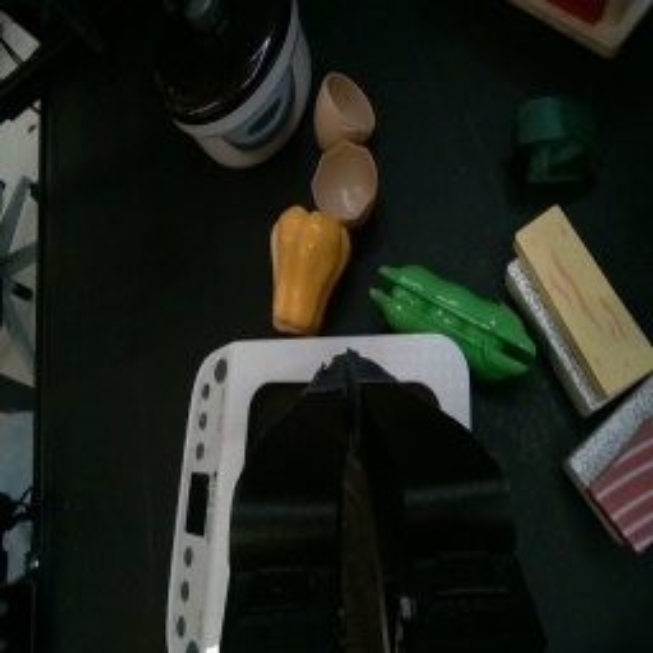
1. Is the yellow pepper @ (x=312, y=253) thinner than 8 cm across? (yes/no)
yes
2. Which way must the green pea pod @ (x=496, y=343) move to reach the yellow pepper @ (x=312, y=253), left or right?
left
